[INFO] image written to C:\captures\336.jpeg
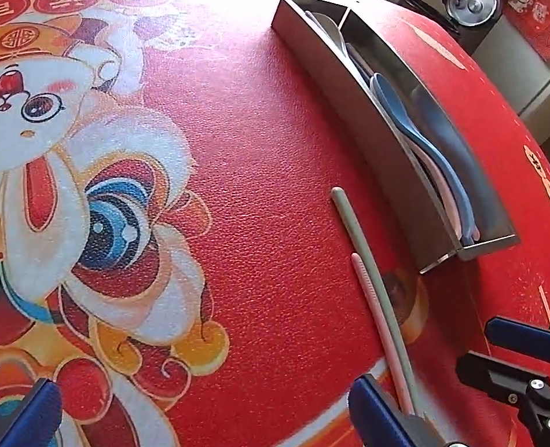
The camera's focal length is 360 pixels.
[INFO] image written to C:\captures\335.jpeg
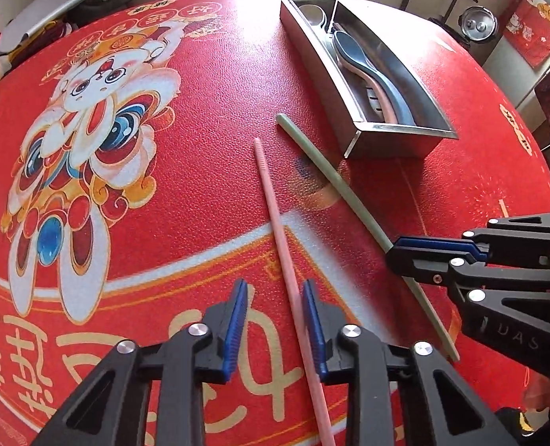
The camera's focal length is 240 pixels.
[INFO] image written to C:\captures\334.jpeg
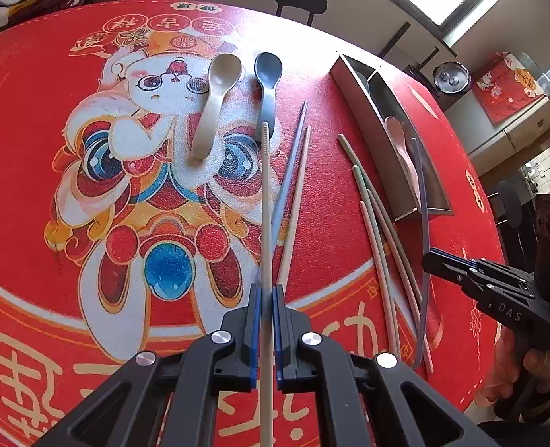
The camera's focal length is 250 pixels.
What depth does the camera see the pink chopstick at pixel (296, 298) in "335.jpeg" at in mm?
129 millimetres.
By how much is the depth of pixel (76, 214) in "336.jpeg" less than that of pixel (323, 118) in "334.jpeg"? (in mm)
121 millimetres.
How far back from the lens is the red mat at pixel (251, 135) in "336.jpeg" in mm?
223 millimetres.
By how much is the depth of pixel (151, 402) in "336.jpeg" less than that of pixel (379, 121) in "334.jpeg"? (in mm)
133 millimetres.
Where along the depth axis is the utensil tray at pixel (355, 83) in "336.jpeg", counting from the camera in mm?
235 millimetres.
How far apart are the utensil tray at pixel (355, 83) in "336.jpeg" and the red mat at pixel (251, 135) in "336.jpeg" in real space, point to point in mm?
86 millimetres.
